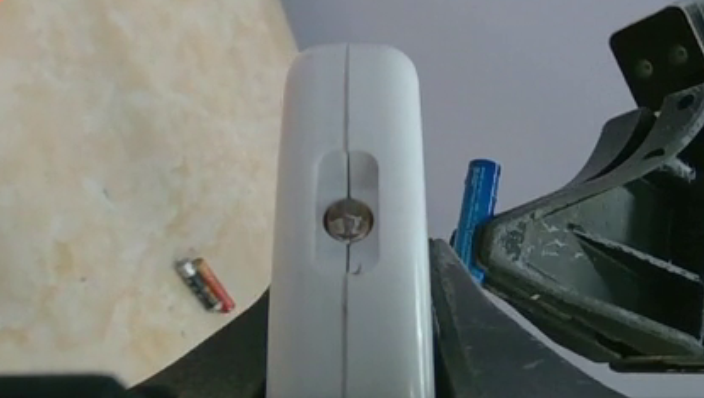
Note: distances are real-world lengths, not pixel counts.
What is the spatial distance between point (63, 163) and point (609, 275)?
0.312m

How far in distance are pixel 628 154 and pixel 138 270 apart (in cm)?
29.8

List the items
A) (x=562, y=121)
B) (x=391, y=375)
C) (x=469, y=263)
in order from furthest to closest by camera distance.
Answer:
(x=562, y=121) > (x=469, y=263) > (x=391, y=375)

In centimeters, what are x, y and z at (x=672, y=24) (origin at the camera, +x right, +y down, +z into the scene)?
(13.3, -7.3, 29.6)

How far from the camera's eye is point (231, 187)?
1.894ft

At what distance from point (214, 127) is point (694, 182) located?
1.327 ft

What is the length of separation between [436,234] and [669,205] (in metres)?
0.581

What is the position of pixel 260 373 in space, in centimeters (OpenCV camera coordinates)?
(-1.1, 2.0, 8.6)

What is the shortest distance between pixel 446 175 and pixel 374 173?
2.429 feet

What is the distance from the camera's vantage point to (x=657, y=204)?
0.251 metres

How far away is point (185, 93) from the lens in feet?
1.829

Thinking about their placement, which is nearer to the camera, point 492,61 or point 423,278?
point 423,278

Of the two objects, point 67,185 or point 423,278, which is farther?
point 67,185

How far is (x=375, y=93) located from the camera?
0.087 m

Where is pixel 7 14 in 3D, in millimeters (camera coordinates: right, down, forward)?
(-194, -104, 412)

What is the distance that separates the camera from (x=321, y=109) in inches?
3.41

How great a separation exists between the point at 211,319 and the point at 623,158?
1.037ft

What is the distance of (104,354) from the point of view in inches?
15.96

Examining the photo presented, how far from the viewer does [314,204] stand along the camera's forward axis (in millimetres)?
83

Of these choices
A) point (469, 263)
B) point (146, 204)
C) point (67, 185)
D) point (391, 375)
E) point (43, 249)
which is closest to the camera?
point (391, 375)

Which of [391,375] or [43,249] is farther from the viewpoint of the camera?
[43,249]

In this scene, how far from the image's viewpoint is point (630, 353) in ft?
0.817

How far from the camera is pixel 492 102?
78.3 cm
